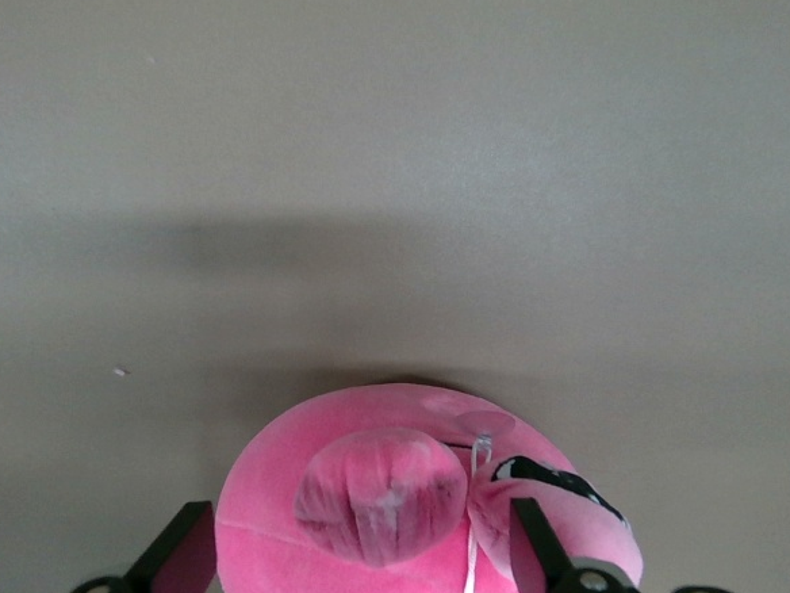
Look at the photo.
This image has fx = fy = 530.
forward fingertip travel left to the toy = 1.6 cm
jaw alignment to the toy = 0.1 cm left / 0.9 cm down
